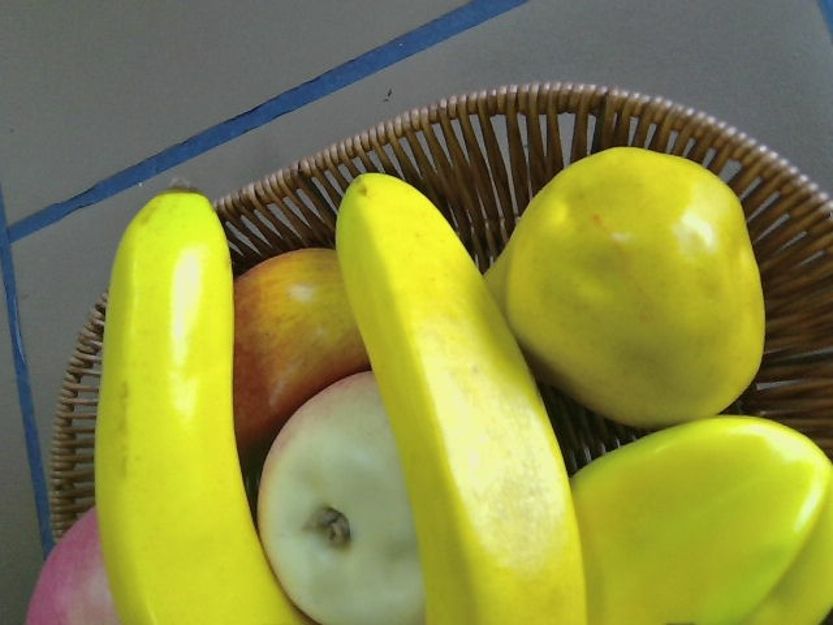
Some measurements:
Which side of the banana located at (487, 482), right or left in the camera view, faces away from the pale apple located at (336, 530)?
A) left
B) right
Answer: B
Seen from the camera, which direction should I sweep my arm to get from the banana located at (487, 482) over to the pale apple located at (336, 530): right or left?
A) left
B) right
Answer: A
